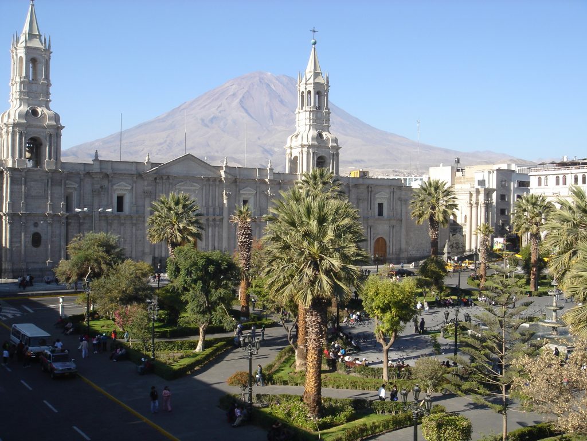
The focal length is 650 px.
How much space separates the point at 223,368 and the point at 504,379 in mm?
14421

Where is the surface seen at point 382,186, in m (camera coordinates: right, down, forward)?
(10.42, -4.01, 76.38)

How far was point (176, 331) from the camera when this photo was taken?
38.4m

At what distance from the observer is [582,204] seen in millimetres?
26281

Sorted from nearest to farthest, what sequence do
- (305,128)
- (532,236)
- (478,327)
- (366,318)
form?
1. (478,327)
2. (366,318)
3. (532,236)
4. (305,128)

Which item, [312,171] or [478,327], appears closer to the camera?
[478,327]

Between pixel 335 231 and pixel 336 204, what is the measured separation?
127cm

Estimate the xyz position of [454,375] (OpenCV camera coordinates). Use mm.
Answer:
(6533, 6277, 26375)

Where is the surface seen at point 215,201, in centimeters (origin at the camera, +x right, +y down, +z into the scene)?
(-790, -188, 6550)

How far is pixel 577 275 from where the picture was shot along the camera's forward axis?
2141 cm

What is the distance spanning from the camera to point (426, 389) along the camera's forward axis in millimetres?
26953

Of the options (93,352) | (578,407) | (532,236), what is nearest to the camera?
(578,407)

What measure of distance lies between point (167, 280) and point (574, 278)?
139ft

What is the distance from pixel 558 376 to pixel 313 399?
8986mm

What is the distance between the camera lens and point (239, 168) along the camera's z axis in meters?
67.7

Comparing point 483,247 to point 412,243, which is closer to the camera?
point 483,247

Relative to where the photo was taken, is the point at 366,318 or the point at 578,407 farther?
the point at 366,318

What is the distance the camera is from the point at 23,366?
31297mm

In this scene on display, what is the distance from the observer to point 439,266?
52000 mm

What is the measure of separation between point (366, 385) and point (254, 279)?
42.5ft

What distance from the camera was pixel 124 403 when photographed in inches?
1022

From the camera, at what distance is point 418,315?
45.9 metres

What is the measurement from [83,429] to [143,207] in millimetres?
40216
